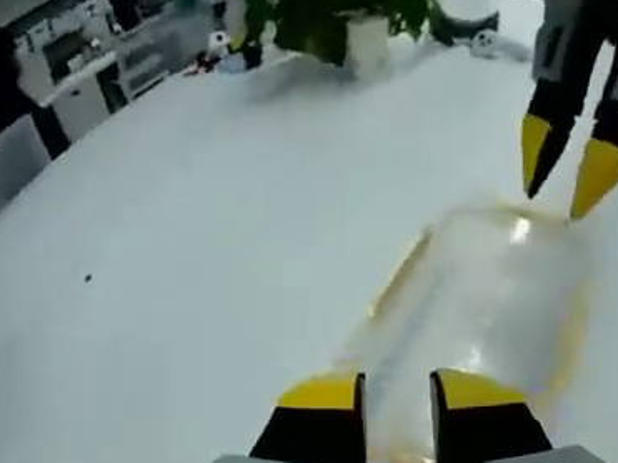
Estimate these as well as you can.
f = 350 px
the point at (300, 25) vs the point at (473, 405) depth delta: 18.6 inches.
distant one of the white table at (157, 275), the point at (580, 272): The white table at (157, 275).
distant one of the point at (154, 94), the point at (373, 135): The point at (154, 94).
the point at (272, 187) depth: 16.5 inches.
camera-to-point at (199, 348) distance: 11.1 inches.
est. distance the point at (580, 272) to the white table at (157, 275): 16.2 inches.
